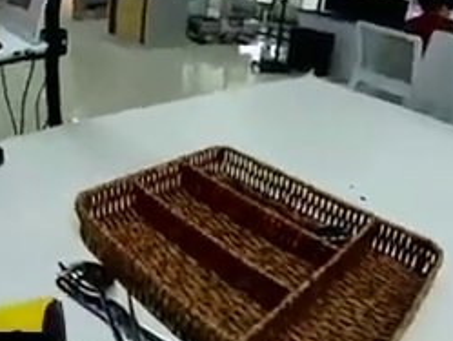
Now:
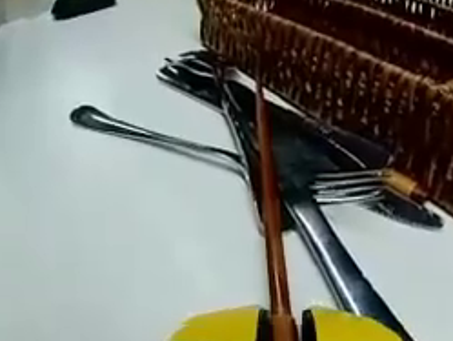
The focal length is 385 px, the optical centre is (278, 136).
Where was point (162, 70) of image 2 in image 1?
[60, 279]
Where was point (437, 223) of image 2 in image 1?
out of view
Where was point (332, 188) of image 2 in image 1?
out of view
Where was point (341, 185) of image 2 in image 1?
out of view
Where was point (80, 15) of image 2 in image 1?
out of view
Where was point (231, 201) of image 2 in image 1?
out of view
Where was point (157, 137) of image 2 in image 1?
out of view
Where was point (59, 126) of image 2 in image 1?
out of view
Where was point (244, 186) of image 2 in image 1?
out of view
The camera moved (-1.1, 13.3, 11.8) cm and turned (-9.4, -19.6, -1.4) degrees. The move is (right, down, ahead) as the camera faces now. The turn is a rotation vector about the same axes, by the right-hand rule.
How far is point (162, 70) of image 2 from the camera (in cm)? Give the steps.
Match in image 1: (60, 279)
Lens distortion: too large to triangulate
Depth by eye ≈ 28.5 cm
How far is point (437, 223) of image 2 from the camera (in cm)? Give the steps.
Match in image 1: out of view, so can't triangulate
Depth by eye ≈ 15.9 cm
